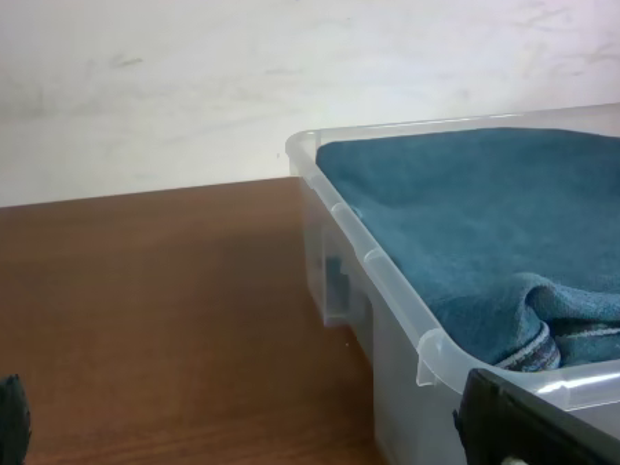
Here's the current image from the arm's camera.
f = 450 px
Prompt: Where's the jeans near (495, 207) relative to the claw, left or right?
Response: The answer is right.

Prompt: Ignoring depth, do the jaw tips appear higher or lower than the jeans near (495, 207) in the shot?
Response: The jaw tips are lower in the shot.

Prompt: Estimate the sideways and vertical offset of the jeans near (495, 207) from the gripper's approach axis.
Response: Move the gripper 15.7 cm to the right and 3.5 cm down.

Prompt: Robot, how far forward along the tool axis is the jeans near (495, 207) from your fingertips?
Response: Close to 19.2 cm.

